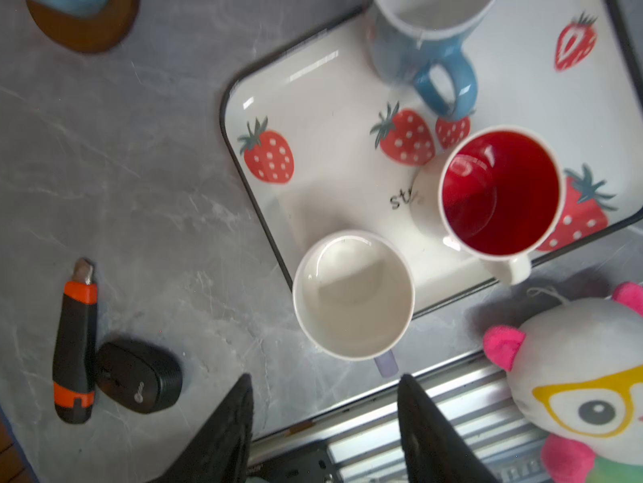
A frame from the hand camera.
In the approach direction, what's the distance between the fingertips and the light blue cup at (417, 31) in inches? Answer: I'd say 5.0 inches.
In the image from the wrist camera, what shift lines the gripper up on the light blue cup at (417, 31) in inches? Answer: Move the gripper 2.2 inches to the right and 4.6 inches up.
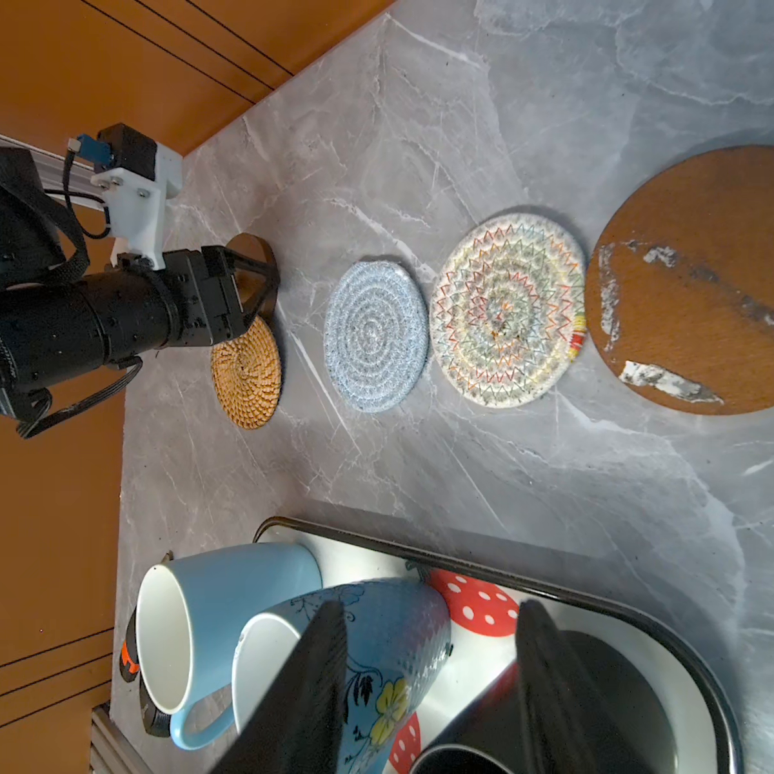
In the approach direction, what's the distance between the fingertips and the grey-blue crochet round at (377, 334) in inches? Answer: I'd say 9.2 inches.
In the image from the wrist camera, what shift lines the gripper up on the scuffed brown wooden disc at (742, 262) in inches? Answer: Move the gripper 5.1 inches to the right and 1.8 inches up.
